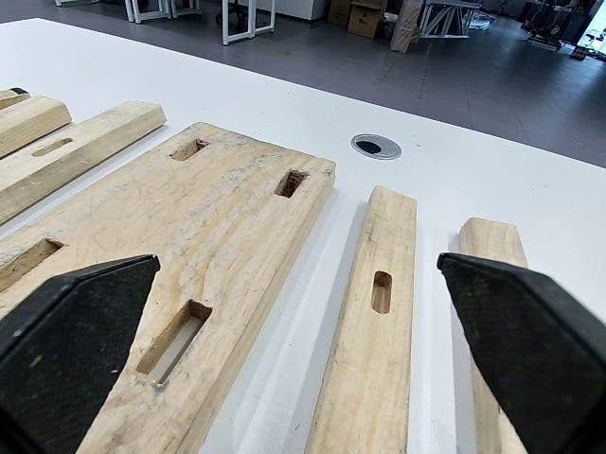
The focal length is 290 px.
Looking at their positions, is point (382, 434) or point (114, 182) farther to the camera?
point (114, 182)

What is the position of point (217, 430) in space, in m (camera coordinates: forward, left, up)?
(0.127, 0.037, -0.082)

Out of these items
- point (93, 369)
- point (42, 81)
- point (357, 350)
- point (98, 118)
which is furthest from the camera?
point (42, 81)

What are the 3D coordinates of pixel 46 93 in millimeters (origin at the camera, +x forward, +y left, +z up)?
(330, 295, 175)

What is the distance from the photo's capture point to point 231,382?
0.134 metres

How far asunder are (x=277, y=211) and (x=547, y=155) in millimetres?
396

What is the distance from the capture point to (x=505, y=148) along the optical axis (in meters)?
0.372

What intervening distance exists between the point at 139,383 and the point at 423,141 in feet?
1.240

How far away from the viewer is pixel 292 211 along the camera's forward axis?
19.7 centimetres

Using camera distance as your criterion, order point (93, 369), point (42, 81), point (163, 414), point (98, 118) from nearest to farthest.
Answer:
point (93, 369), point (163, 414), point (98, 118), point (42, 81)

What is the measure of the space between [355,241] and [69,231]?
7.14 inches

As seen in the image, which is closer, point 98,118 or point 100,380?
point 100,380

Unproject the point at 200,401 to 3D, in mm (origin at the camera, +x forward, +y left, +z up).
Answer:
(110, 38, -61)

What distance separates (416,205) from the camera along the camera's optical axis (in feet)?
0.752

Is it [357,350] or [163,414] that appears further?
[357,350]

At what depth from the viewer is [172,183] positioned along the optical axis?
0.201 metres

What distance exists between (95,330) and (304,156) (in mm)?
214

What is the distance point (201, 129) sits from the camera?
0.855 ft

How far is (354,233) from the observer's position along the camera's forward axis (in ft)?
0.751

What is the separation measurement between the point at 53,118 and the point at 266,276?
269mm

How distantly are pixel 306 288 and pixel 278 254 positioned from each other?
33mm

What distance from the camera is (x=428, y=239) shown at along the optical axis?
23.6 cm

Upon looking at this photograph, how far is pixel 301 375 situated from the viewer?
147mm
